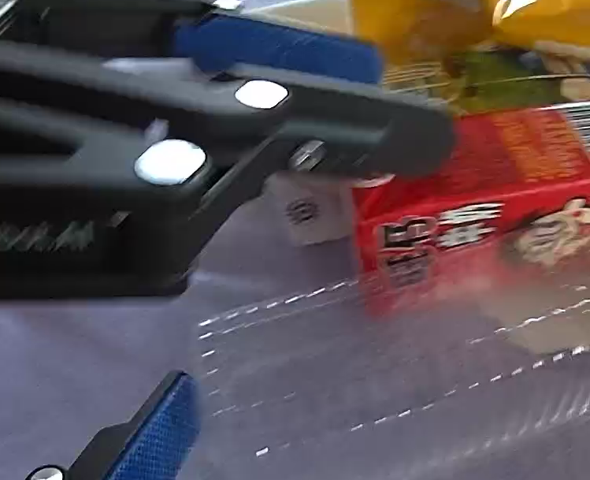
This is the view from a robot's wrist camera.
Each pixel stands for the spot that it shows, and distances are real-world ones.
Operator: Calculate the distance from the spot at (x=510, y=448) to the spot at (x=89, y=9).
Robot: 0.152m.
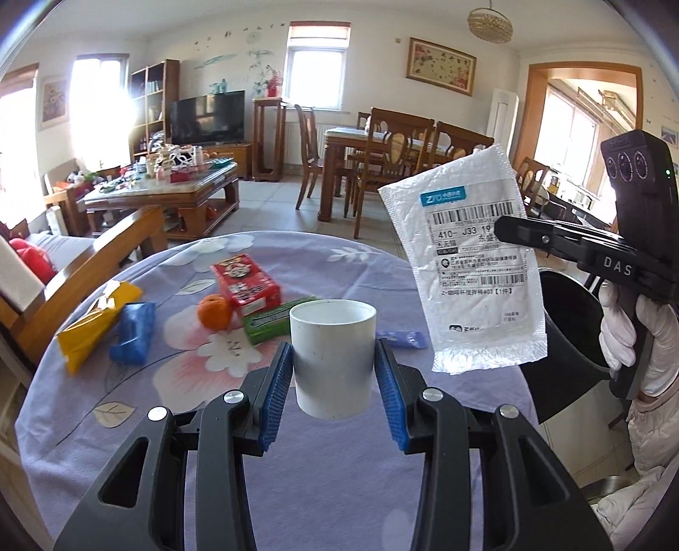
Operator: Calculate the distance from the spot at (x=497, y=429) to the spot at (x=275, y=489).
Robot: 0.155m.
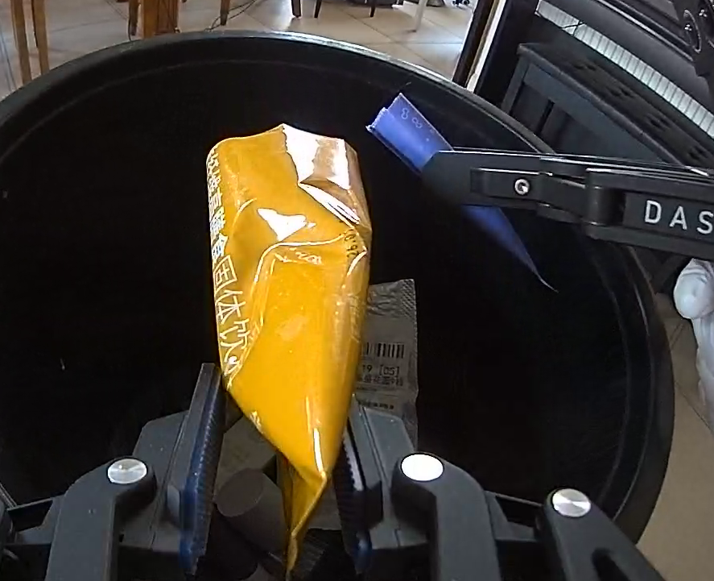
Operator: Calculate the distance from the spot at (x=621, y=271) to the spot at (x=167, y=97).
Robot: 0.230m.
